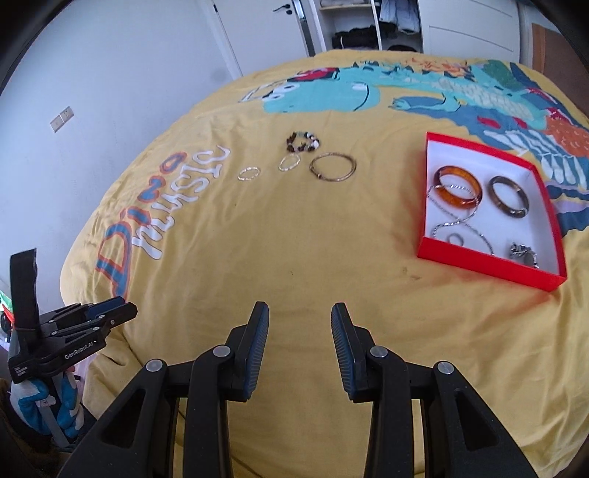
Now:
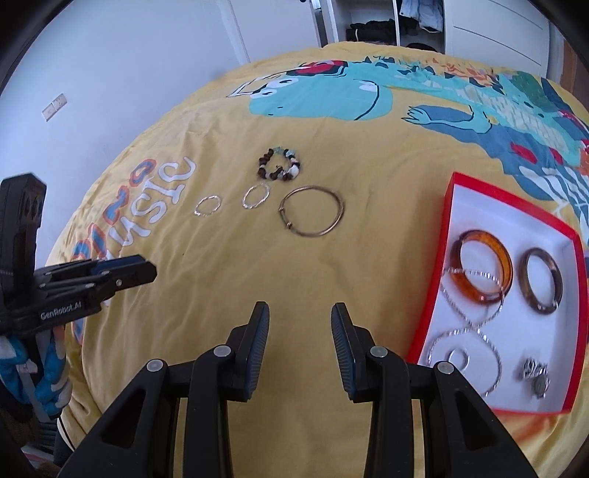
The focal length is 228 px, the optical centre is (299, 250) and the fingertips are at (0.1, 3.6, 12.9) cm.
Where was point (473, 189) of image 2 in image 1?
[443, 142]
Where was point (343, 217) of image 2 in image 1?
[356, 168]
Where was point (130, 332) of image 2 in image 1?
[189, 267]
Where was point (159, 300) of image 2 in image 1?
[219, 236]
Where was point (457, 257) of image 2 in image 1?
[438, 181]
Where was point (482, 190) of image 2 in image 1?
[450, 142]
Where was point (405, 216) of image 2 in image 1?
[398, 164]
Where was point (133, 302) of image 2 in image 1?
[190, 245]
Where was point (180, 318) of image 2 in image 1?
[244, 242]
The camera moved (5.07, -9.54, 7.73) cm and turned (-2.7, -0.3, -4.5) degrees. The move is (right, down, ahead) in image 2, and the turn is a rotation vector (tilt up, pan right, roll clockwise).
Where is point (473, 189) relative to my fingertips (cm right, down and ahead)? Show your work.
Same point in image 1: (443, 142)
Lens distortion: too large to triangulate
Depth by eye ~ 18.1 cm
Right of the camera ~ 18.2 cm
Down from the camera ~ -6.5 cm
Offset = (right, down, depth) - fingertips = (18.2, -6.5, 18.1) - (0.1, 3.6, 12.9) = (18.1, -10.1, 5.2) cm
If I closed now, would that point be between the fingertips? no
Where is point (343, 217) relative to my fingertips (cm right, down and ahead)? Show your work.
Same point in image 1: (356, 168)
Lens distortion: too large to triangulate
Depth by eye ~ 22.9 cm
Right of the camera ~ 4.5 cm
Down from the camera ~ -3.5 cm
Offset = (right, down, depth) - fingertips = (4.5, -3.5, 22.9) - (0.1, 3.6, 12.9) = (4.4, -7.1, 10.0) cm
If I closed now, would that point be between the fingertips? no
